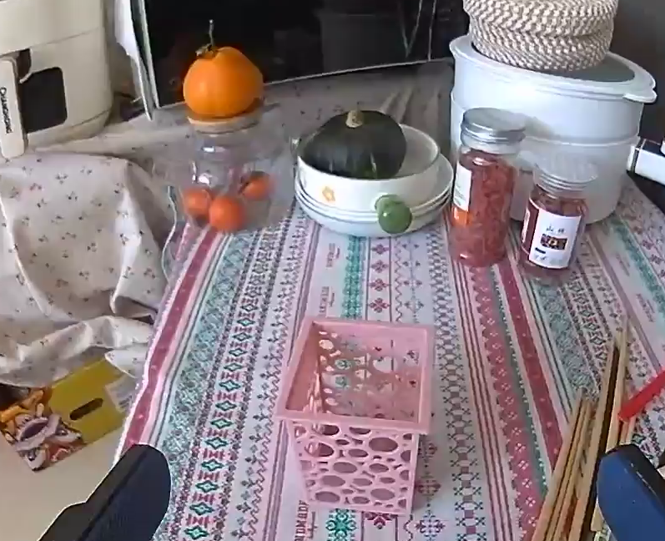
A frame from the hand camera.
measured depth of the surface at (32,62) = 50.8 centimeters.
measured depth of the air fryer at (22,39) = 48.8 centimeters.
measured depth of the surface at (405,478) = 27.1 centimeters.
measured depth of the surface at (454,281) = 48.7 centimeters.
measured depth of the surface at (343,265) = 51.6 centimeters.
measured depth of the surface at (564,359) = 39.8 centimeters.
